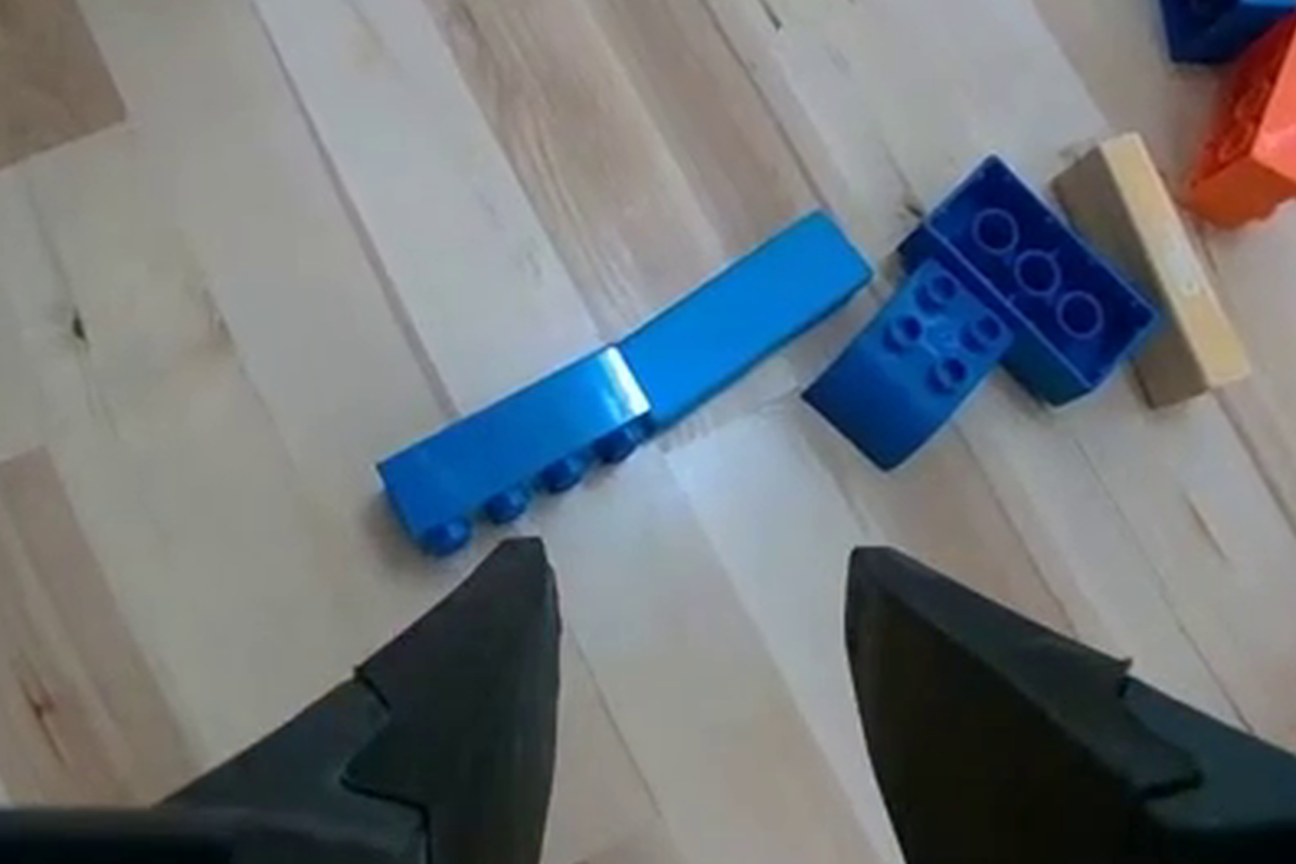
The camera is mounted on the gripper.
* **the blue block located at <891, 394> observed depth:** 28 cm
* **the blue block located at <891, 394> tip-to-tip length:** 5 cm
* **gripper opening for the blue block located at <891, 394>:** 3 cm
